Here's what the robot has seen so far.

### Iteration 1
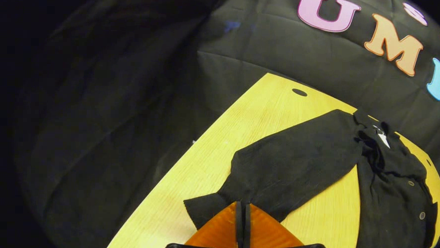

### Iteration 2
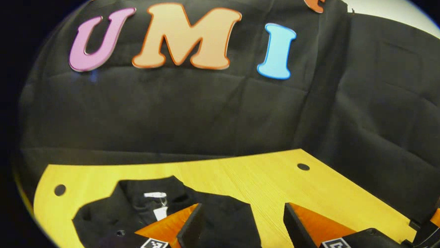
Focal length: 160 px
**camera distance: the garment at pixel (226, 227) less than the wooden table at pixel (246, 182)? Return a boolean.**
true

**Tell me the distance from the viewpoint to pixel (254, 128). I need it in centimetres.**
64.5

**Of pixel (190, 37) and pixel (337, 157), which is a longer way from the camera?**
pixel (337, 157)

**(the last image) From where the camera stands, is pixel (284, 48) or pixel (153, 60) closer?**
pixel (153, 60)

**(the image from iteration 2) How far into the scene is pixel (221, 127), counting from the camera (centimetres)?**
61.3

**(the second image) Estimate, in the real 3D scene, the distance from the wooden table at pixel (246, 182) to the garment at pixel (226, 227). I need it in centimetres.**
17.6

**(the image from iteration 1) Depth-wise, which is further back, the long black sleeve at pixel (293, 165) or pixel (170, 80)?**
pixel (170, 80)

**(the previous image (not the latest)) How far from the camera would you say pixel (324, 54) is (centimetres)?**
55.0

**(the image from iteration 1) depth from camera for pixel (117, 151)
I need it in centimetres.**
44.1

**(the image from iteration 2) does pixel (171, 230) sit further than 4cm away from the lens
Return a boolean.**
true

